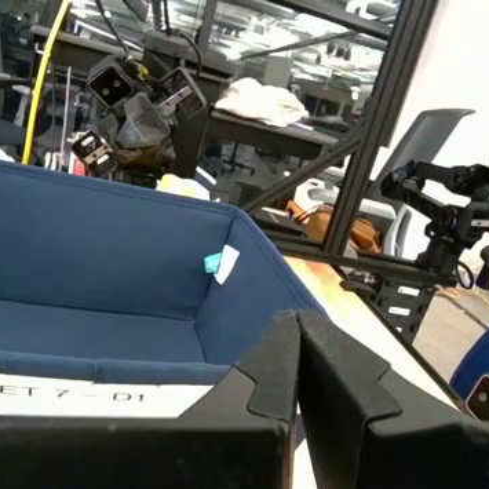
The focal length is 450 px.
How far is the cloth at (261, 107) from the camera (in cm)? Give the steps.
True size ≈ 14.9 cm
Opposite edges: (258, 120), (268, 87)
Size in pixels = √((268 - 258)² + (120 - 87)²) = 34 px
Distance from the camera = focal length · true size / size in pixels = 450 · 14.9 / 34 = 197.2 cm
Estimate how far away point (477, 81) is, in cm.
341.4
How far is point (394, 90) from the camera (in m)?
0.721
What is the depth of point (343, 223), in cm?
81.0
